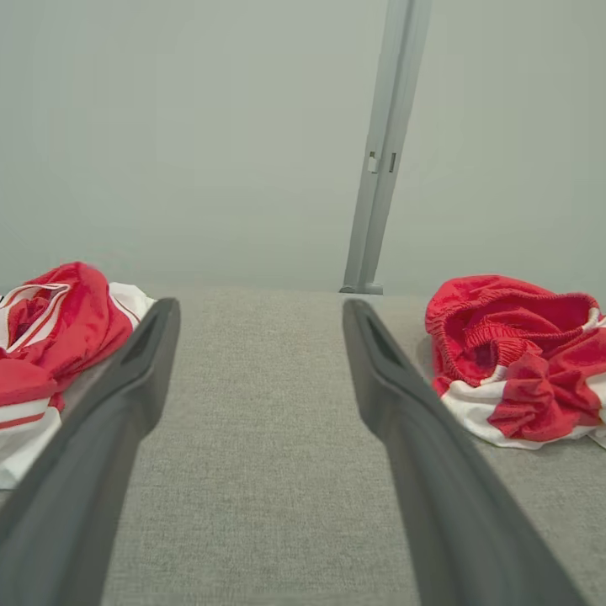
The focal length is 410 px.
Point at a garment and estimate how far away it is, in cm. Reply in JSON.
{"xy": [539, 375], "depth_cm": 27.0}
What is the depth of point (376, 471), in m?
0.26
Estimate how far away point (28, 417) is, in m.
0.24
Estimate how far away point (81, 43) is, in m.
0.66
